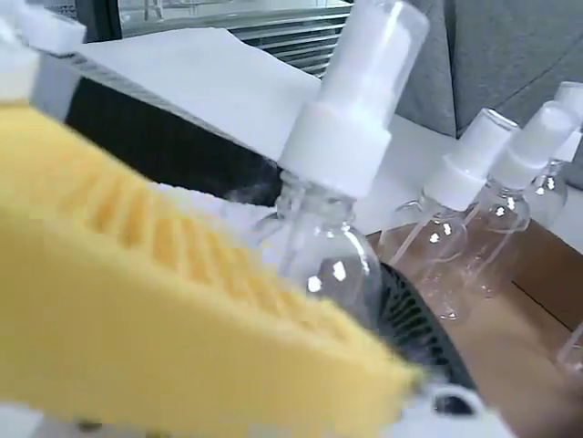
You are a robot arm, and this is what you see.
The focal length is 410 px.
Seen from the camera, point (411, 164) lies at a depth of 0.489 m.
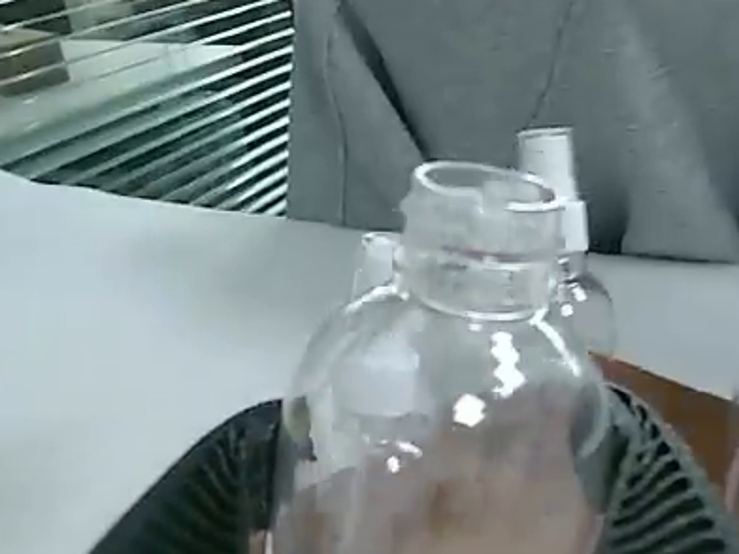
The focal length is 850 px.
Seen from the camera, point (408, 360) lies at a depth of 0.106 m.
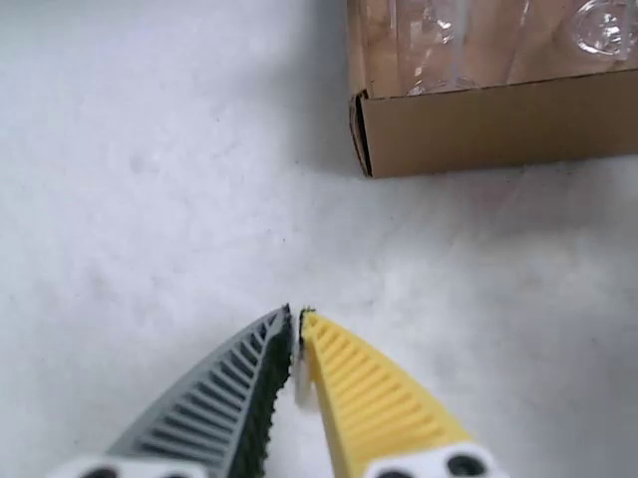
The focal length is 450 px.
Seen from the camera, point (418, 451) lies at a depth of 0.081 m.
